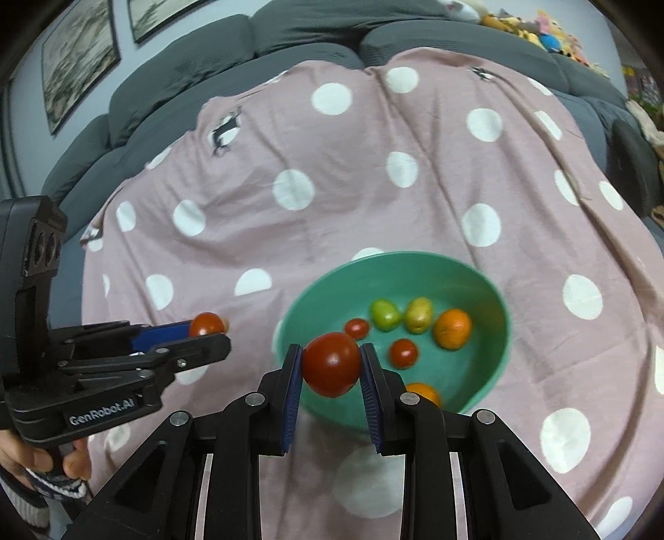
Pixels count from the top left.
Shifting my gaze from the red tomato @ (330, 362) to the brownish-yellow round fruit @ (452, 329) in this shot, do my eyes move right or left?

right

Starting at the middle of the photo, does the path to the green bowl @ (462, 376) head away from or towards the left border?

away from

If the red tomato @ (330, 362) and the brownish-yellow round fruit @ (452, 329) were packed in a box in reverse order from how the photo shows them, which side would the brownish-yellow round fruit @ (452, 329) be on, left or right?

left

